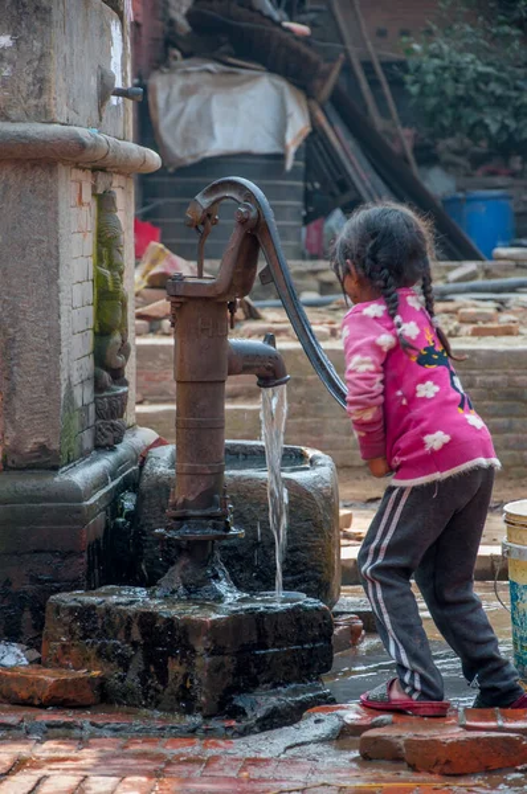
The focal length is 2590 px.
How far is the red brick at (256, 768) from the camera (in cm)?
671.1
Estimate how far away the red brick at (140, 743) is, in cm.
716.4
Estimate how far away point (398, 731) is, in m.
6.832
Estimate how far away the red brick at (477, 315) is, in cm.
2403.1
